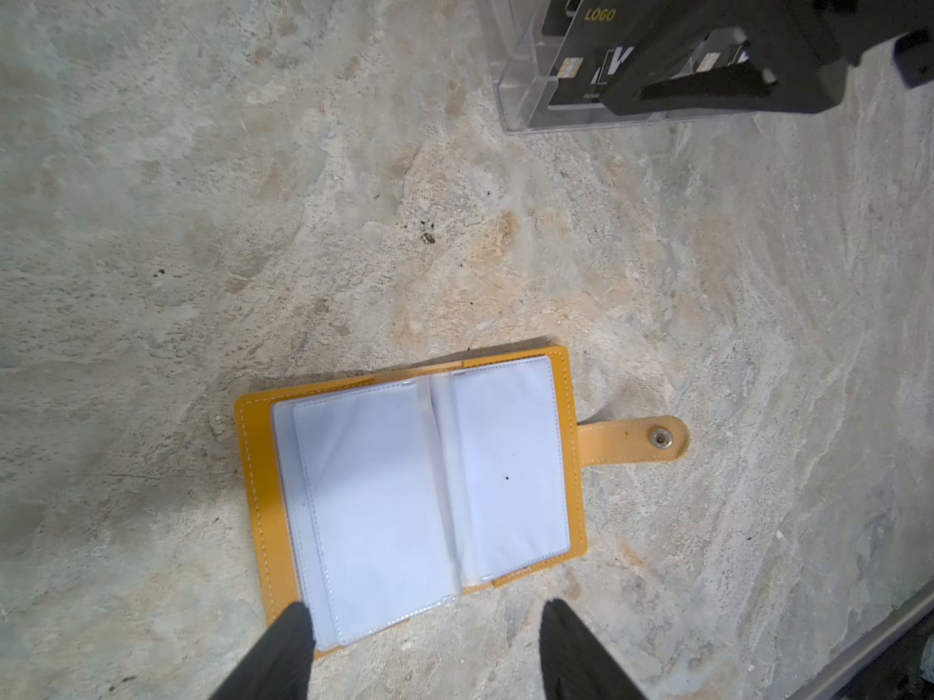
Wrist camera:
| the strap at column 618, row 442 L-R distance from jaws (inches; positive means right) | +4 |
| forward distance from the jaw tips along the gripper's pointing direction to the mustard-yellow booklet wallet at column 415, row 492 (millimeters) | 77 |
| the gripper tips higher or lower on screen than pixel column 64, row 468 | lower |
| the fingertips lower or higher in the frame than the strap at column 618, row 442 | lower |
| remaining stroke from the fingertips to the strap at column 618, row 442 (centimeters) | 11 |
